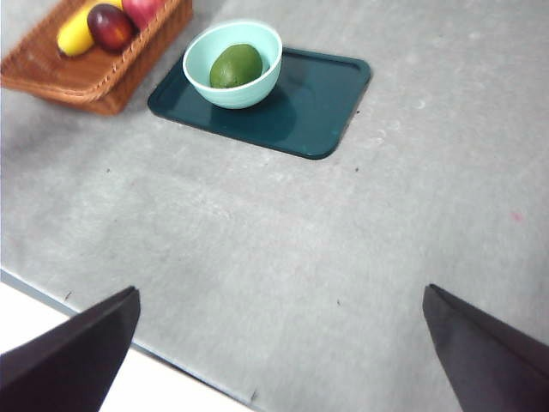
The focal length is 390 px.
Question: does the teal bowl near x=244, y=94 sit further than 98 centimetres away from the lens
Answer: No

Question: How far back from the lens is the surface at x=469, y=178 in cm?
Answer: It's about 40 centimetres away.

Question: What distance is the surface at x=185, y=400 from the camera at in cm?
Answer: Around 33 centimetres.

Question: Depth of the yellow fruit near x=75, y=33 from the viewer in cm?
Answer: I'd say 55 centimetres.

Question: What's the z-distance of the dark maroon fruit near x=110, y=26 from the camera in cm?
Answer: I'd estimate 53 centimetres.

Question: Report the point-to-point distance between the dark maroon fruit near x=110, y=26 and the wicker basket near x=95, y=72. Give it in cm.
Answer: 7 centimetres or so.

